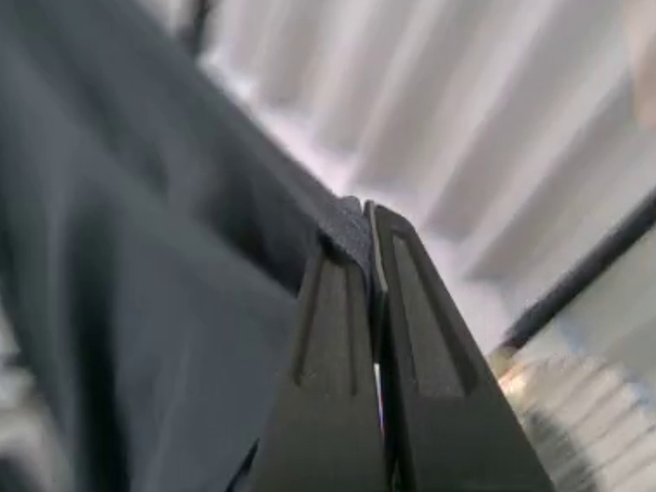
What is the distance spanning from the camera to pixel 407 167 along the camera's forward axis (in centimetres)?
159.2

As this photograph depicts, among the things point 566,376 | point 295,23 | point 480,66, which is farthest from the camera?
point 295,23

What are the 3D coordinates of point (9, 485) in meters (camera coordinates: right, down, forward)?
(-0.387, 0.291, 0.668)

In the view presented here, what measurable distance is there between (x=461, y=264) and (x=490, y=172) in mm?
272

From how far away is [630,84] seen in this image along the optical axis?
3.604 ft

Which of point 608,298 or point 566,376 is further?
point 608,298

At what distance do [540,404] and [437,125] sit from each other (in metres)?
0.79

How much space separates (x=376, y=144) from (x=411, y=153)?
10.3 centimetres

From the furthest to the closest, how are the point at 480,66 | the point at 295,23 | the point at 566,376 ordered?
1. the point at 295,23
2. the point at 480,66
3. the point at 566,376

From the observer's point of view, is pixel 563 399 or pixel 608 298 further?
pixel 608 298

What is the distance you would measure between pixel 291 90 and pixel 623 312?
3.621ft

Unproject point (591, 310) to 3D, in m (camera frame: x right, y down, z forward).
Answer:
(0.662, 0.163, 1.425)

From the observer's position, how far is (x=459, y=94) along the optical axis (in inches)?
54.35

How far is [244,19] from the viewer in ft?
5.51

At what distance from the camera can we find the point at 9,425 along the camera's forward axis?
715 mm

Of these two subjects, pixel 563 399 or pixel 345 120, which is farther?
pixel 345 120

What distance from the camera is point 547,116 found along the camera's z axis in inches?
49.59

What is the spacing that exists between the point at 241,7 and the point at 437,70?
2.189ft

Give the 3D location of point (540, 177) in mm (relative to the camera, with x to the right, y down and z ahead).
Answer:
(484, -157, 1283)

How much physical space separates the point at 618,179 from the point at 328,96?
0.78 metres

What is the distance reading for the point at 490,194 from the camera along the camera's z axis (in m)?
1.45

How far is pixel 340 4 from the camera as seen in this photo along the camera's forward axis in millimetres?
1470

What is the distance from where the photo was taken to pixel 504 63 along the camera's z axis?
1.24 metres
